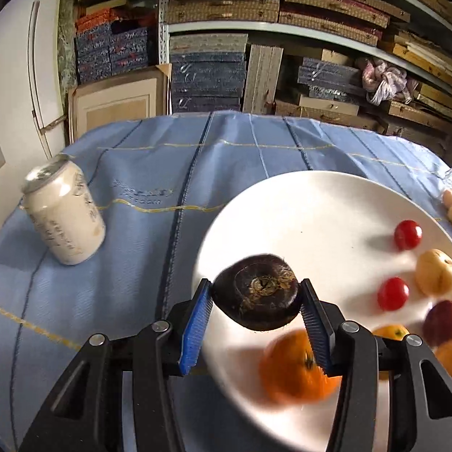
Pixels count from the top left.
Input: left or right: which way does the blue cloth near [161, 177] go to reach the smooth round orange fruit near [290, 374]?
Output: Right.
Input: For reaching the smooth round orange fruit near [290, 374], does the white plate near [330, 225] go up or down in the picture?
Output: Down.
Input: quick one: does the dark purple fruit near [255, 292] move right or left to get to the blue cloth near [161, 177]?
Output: Left.
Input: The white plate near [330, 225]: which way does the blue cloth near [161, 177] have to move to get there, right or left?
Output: Right.
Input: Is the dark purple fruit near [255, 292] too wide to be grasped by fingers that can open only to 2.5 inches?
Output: No.
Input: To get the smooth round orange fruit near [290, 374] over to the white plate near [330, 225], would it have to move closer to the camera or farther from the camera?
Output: Farther.
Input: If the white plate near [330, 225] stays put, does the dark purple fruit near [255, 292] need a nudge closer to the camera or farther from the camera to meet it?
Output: Farther.
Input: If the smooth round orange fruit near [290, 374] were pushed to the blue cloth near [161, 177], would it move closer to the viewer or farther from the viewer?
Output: Farther.
